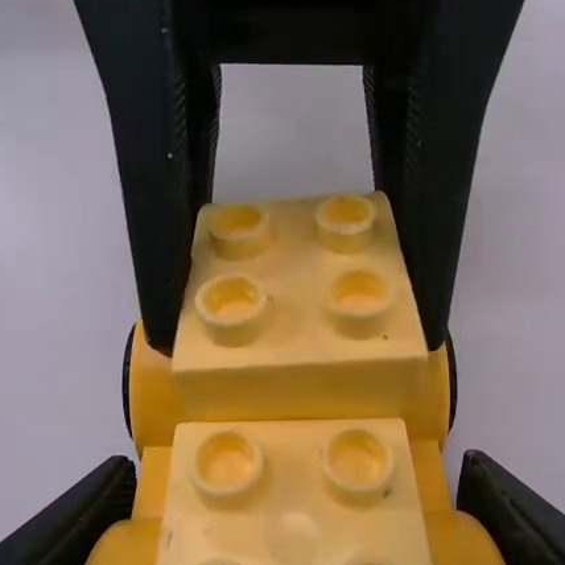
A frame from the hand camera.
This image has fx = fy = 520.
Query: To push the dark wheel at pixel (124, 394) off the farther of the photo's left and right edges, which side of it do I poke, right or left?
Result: left
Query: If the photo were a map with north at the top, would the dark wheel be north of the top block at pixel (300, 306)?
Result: no
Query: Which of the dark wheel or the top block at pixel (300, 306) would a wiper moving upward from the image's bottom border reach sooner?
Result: the dark wheel
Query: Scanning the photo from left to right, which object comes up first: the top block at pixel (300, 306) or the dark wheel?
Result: the dark wheel
